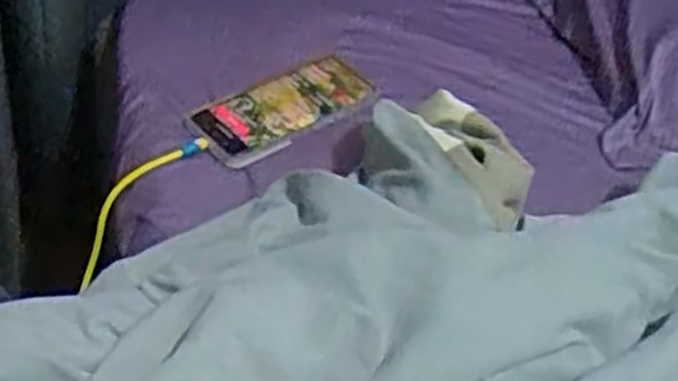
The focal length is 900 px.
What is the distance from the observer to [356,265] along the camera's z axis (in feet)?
1.82

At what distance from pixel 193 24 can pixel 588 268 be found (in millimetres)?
554

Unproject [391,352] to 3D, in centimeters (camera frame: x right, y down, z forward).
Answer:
(3.1, 9.6, 53.4)

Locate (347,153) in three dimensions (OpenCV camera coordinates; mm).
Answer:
(6, -30, 746)

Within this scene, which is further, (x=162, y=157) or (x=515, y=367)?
(x=162, y=157)

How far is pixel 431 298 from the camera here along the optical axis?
55.5 centimetres

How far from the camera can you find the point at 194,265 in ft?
1.98

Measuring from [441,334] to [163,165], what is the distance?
1.090ft

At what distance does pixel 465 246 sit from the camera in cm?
58.9

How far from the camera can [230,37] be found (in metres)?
0.99

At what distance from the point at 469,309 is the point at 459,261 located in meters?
0.03

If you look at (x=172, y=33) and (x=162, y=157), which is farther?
(x=172, y=33)

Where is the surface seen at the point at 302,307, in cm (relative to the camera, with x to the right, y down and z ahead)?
(-2.1, 6.9, 52.7)

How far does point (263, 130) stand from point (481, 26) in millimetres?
370

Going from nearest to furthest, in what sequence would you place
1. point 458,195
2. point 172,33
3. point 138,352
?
point 138,352 < point 458,195 < point 172,33

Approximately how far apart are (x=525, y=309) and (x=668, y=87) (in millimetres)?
364

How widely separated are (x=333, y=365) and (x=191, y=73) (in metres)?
0.48

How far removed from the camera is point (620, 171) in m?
0.90

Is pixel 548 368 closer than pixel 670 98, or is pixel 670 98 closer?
pixel 548 368

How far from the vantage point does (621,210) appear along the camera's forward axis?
26.20 inches

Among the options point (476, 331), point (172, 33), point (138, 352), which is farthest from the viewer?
point (172, 33)

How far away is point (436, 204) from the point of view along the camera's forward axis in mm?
636

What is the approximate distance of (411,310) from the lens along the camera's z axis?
1.799 ft
